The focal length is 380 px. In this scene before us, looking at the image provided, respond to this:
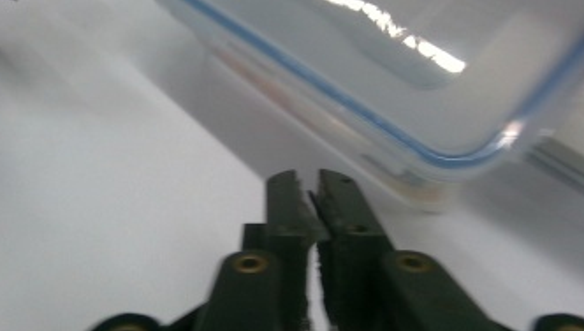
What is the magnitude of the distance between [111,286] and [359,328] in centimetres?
12.9

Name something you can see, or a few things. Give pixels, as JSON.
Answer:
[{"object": "box", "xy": [431, 58]}]

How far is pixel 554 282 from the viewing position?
0.522ft

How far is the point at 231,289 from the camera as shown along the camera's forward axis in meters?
0.06

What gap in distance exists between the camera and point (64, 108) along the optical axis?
225 millimetres

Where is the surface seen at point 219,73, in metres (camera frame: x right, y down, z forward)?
(-0.046, -0.057, 0.238)

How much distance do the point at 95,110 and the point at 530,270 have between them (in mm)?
238

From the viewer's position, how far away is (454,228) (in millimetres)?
174

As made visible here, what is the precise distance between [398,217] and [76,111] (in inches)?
7.53

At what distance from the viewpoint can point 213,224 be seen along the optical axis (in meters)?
0.18

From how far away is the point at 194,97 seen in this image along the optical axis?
0.745 ft

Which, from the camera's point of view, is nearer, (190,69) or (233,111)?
(233,111)

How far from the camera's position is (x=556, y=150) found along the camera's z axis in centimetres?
18.2

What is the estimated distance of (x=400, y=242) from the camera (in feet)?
0.56

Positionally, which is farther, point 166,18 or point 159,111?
point 166,18

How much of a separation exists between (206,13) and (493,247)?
157mm

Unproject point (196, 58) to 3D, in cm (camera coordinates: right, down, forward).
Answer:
(-6.2, -6.8, 24.6)

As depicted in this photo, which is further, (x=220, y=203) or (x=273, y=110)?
(x=273, y=110)
